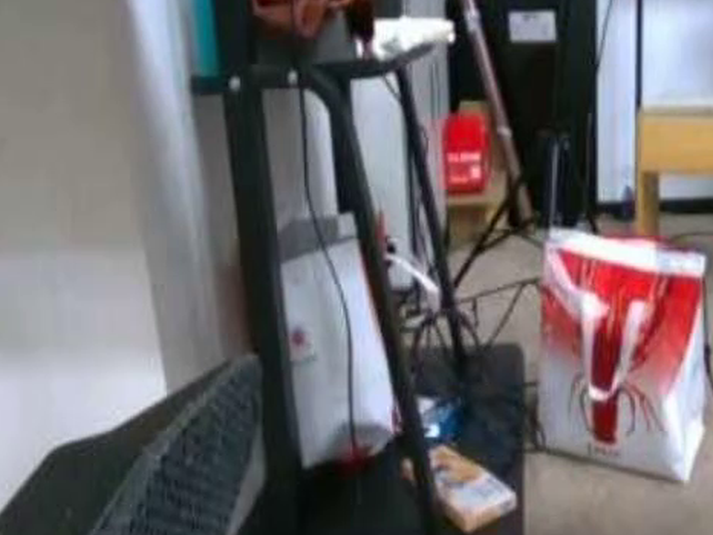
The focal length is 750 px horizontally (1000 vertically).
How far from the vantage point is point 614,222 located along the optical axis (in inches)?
107.72

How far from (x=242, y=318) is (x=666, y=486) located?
0.744 meters

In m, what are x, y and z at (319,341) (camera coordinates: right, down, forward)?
(-0.051, 0.084, 1.139)

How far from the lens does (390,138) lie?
180.3 centimetres

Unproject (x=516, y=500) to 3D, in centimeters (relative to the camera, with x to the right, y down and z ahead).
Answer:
(24.1, 26.4, 108.9)

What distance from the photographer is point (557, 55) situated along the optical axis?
2642 mm

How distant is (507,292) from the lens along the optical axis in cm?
210.7

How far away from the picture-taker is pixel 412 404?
103.1 centimetres

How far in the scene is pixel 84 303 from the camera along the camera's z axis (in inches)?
37.55

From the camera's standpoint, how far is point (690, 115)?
1913mm

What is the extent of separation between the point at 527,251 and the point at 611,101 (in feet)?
2.206

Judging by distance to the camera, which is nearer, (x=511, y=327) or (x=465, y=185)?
(x=511, y=327)

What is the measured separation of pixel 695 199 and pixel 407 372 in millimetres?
2076

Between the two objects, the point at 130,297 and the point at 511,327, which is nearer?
the point at 130,297

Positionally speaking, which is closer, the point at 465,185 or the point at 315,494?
the point at 315,494

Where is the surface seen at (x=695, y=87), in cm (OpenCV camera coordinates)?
(127.6, -51.9, 267.0)

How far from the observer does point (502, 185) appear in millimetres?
2638

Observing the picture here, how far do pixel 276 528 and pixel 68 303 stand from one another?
1.237 ft

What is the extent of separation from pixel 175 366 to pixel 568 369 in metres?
0.683

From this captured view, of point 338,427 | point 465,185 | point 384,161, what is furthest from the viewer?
point 465,185

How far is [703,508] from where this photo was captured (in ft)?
3.770

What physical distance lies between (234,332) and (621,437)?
670 millimetres

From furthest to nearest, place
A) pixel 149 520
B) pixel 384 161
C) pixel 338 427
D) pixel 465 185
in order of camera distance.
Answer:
pixel 465 185
pixel 384 161
pixel 338 427
pixel 149 520
